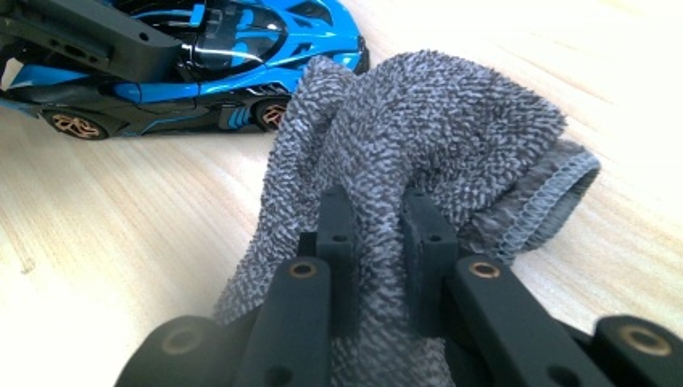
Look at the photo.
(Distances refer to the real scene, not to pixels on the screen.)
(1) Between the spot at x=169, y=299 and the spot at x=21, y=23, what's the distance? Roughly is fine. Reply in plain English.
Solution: I get 9 cm.
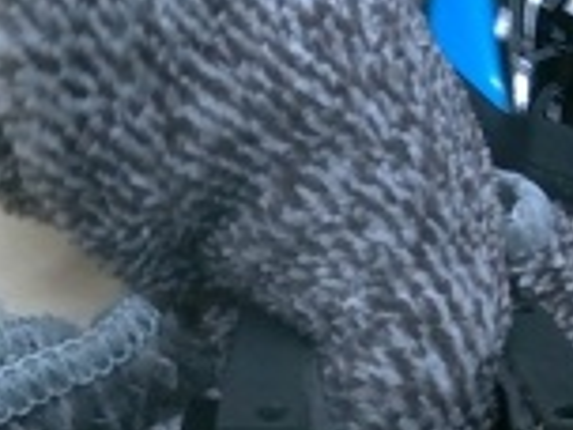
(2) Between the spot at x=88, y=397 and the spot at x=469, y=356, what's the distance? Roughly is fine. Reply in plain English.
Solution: I get 4 cm.
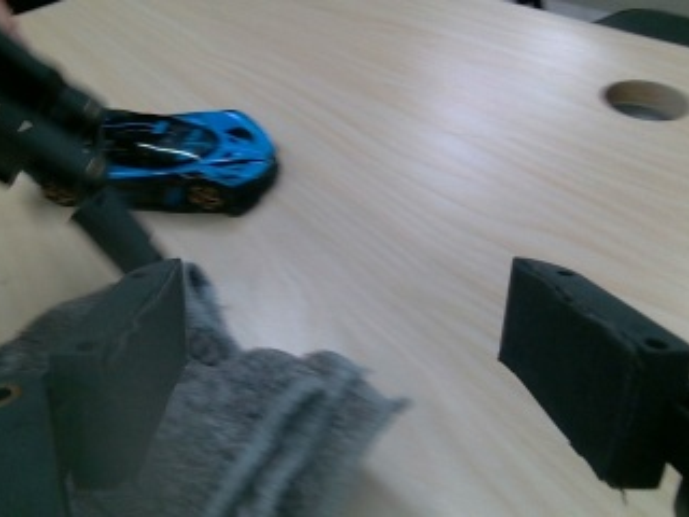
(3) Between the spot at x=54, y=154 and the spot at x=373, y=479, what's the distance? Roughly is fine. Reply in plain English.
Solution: I get 15 cm.
